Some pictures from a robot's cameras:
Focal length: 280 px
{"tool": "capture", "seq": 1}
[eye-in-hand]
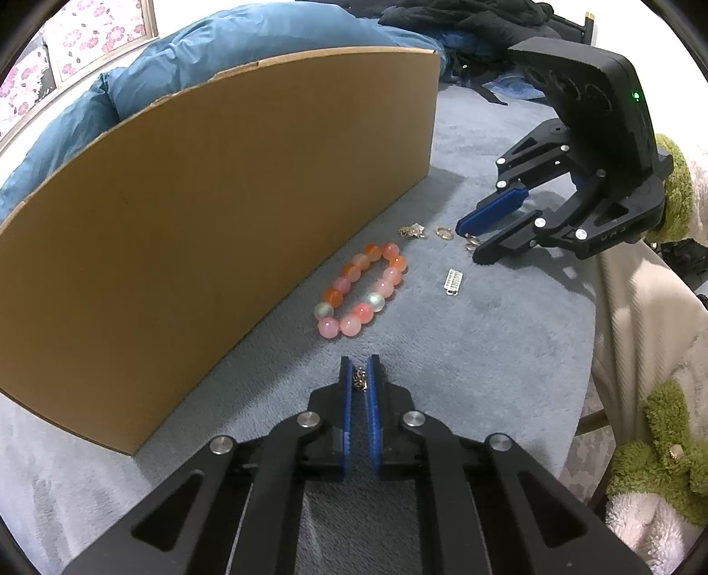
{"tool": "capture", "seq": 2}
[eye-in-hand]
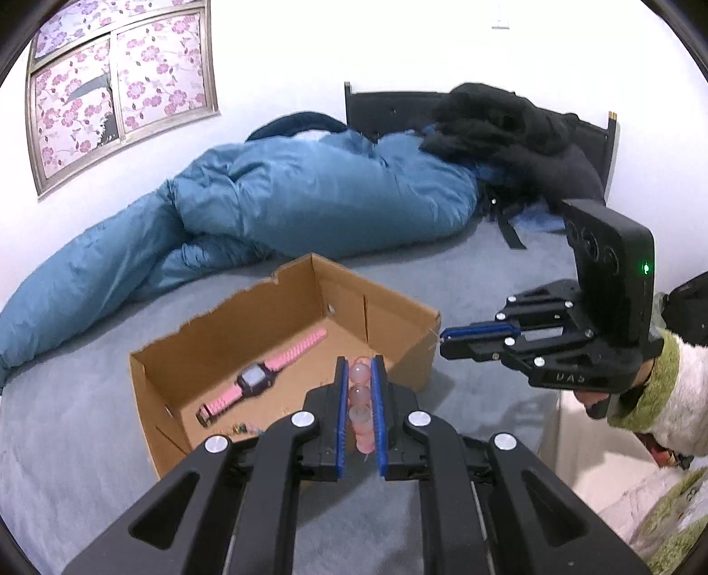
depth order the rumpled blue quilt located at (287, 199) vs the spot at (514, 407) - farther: rumpled blue quilt located at (287, 199)
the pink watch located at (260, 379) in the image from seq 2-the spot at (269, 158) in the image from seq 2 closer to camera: pink watch located at (260, 379) in the image from seq 2
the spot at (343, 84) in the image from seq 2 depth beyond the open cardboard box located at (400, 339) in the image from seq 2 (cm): 100.4
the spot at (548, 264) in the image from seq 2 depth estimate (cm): 54.6
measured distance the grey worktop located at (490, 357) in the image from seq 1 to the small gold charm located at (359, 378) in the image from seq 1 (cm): 6.4
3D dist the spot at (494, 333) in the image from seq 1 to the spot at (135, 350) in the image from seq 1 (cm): 16.2
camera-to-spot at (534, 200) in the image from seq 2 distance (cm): 66.8
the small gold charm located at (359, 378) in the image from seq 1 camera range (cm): 11.6
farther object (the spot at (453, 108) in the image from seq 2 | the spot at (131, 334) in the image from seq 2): spot at (453, 108) in the image from seq 2
